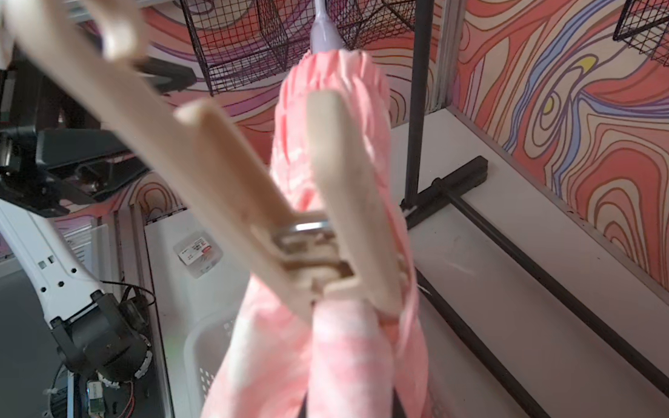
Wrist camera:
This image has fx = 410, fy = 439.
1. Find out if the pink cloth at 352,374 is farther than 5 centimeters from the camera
Yes
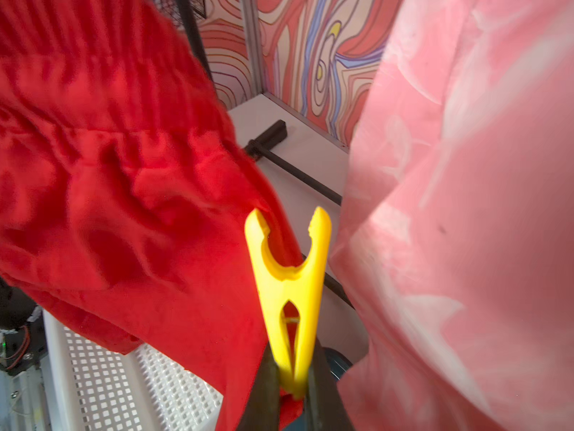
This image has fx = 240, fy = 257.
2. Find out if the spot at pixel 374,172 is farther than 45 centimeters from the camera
No
